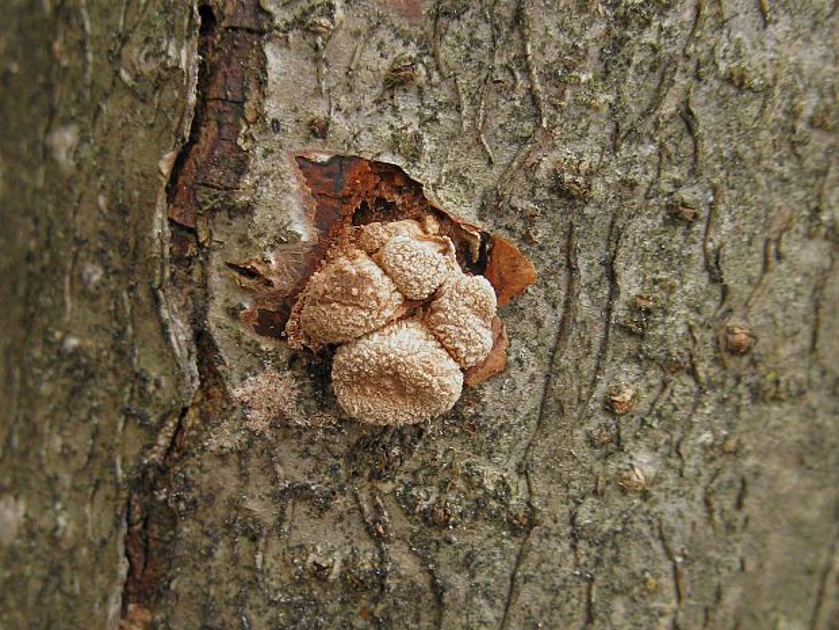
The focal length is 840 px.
<question>The pale fungus cap near <395, 375> is how far from the fruiting body near <397, 323>?</question>
<answer>0.5cm</answer>
<question>Checking: how far is the pale fungus cap near <395, 375> from my camera right now?</question>
<answer>7.0cm</answer>
<question>Find the depth of the fruiting body near <397, 323>.</question>
<answer>7.2cm</answer>
<question>How far into the scene is point <393, 60>, counting from the camera?</question>
<answer>7.0cm</answer>
<question>Give me the range from the camera to point <689, 320>.</question>
<answer>7.3cm</answer>
<question>Estimate the camera's range to point <581, 270>.</question>
<answer>7.3cm</answer>
<question>Looking at this photo, what's the depth of point <30, 324>?</question>
<answer>6.6cm</answer>
<question>In three-dimensional space, how far apart are point <689, 320> and point <393, 60>?</question>
<answer>3.4cm</answer>
